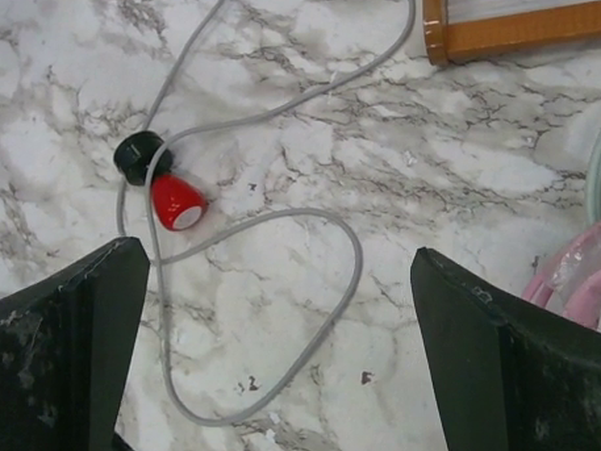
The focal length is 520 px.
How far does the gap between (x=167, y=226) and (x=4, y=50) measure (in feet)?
1.046

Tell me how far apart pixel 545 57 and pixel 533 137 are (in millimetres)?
52

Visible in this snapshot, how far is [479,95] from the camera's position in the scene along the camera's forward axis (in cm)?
32.5

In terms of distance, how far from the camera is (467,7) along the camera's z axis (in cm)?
33.5

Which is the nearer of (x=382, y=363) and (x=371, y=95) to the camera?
(x=382, y=363)

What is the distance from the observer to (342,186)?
352 mm

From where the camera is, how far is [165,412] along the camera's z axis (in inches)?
14.90

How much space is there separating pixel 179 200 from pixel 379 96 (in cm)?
15.8

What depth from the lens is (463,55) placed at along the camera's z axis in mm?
312

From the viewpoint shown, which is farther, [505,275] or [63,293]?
[505,275]

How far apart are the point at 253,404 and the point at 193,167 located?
180 millimetres

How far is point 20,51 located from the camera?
510 mm

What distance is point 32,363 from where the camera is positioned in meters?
0.090

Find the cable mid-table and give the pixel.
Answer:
(168,192)

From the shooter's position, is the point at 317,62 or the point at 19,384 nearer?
the point at 19,384

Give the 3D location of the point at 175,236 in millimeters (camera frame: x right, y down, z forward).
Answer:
(-97, 8, 398)

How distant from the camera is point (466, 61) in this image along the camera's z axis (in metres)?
0.331

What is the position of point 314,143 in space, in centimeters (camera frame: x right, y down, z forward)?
(1.0, -5.8, 36.5)
